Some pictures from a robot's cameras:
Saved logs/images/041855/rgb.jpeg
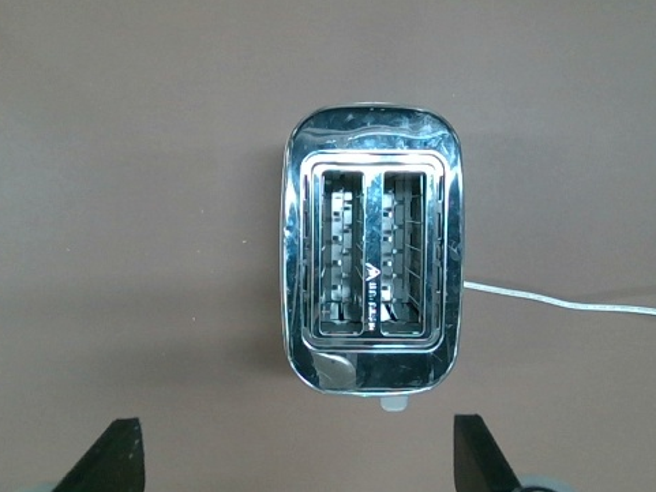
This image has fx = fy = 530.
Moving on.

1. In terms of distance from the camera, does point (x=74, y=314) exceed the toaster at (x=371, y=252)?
Yes.
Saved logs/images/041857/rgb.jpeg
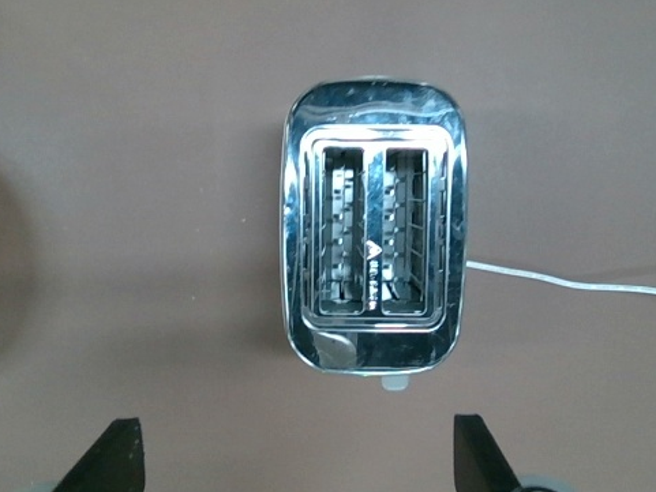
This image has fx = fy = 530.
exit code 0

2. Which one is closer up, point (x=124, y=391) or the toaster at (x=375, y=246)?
The toaster at (x=375, y=246).
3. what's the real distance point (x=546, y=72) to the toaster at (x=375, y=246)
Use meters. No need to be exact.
Roughly 0.33 metres.
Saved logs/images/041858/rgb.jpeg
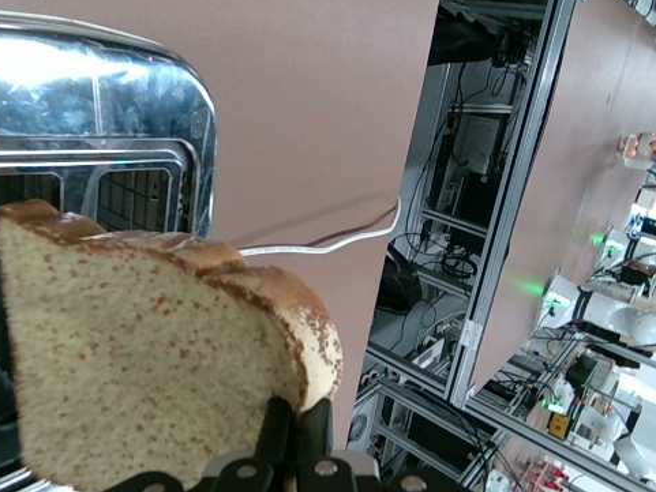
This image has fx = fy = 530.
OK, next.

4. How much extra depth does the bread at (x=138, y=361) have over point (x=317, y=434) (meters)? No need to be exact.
Roughly 0.04 metres.
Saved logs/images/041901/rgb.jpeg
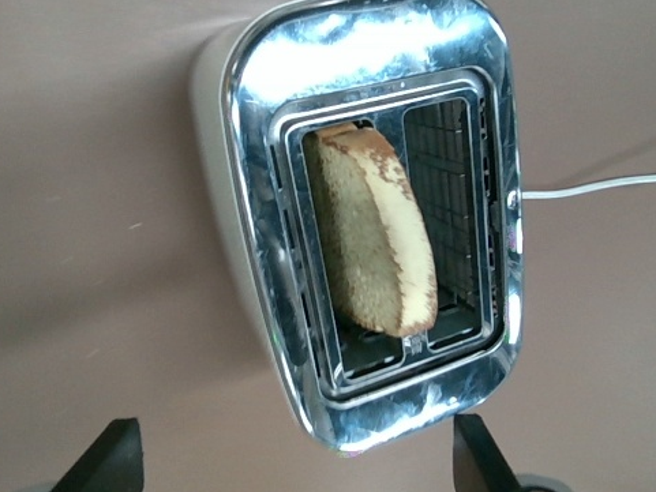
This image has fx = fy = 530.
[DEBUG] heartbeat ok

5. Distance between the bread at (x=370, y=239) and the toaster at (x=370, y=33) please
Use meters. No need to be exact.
Roughly 0.09 metres.
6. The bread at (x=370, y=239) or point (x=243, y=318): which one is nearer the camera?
The bread at (x=370, y=239).
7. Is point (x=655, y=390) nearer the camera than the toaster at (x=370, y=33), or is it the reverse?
The toaster at (x=370, y=33).
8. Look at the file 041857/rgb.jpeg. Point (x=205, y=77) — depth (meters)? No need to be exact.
Roughly 0.60 metres.
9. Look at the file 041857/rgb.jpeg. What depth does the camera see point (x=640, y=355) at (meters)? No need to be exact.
Roughly 0.63 metres.
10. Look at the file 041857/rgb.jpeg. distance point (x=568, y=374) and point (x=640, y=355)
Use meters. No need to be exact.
Roughly 0.09 metres.
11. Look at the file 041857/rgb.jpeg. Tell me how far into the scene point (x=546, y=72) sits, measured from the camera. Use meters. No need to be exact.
Roughly 0.60 metres.
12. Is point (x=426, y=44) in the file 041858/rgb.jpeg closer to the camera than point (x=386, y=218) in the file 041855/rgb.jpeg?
No.
